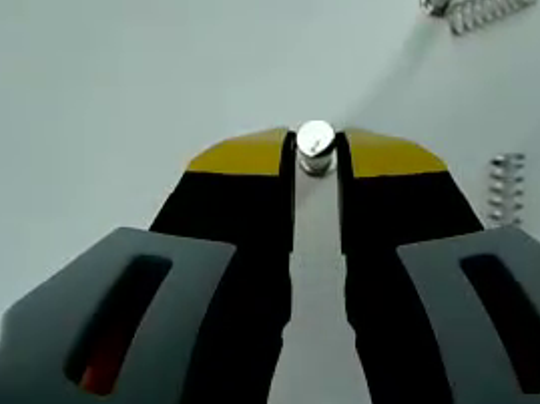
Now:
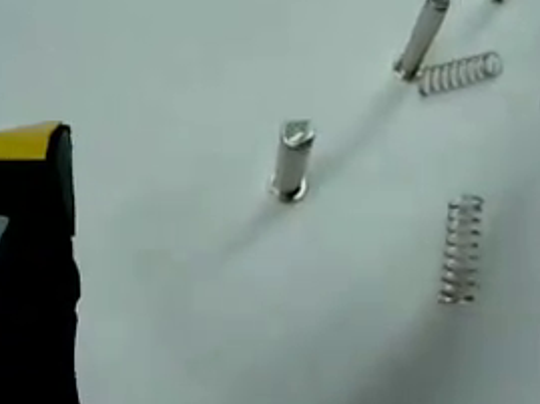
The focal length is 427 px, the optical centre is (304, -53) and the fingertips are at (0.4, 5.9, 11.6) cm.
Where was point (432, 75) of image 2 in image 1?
[464, 11]
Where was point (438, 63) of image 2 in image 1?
out of view
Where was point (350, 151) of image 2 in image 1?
[385, 102]
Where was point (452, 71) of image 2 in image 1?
[485, 4]
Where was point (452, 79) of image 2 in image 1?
[486, 12]
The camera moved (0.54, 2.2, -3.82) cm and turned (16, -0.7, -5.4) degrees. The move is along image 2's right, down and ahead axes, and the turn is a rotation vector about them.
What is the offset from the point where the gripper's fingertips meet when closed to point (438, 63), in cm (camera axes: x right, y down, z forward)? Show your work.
Same point in image 1: out of view, so can't triangulate
Depth by eye ≈ 23.2 cm
Right of the camera ≈ 7.8 cm
Down from the camera ≈ 6.7 cm
Offset = (right, down, depth) - fingertips = (7.8, 6.7, 23.2) - (0.4, 5.9, 11.6) = (7.4, 0.8, 11.6) cm
Would closing now pinch that exact spot? no
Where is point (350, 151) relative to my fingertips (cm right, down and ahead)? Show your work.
Same point in image 1: (385, 102)
Lens distortion: significant, but it mostly cancels in the depth
Without the rotation = (385, 102) rotated by (-16, 0.7, 5.4) degrees = (380, 266)
Disparity in y = 266 - 151 = 115 px
Pixels from centre = 266 - (-53) = 319 px
Depth = (focal length × move down - pixels from centre × move ahead) / disparity = (427 × 2.2 - 319 × (-3.82)) / 115 = (939.4 - (-1218.58)) / 115 = 2157.98 / 115 = 18.8 cm
Right of the camera ≈ 2.2 cm
Down from the camera ≈ 9.9 cm
Offset = (right, down, depth) - fingertips = (2.2, 9.9, 18.8) - (0.4, 5.9, 11.6) = (1.8, 4.0, 7.2) cm
Would closing now pinch that exact spot? no
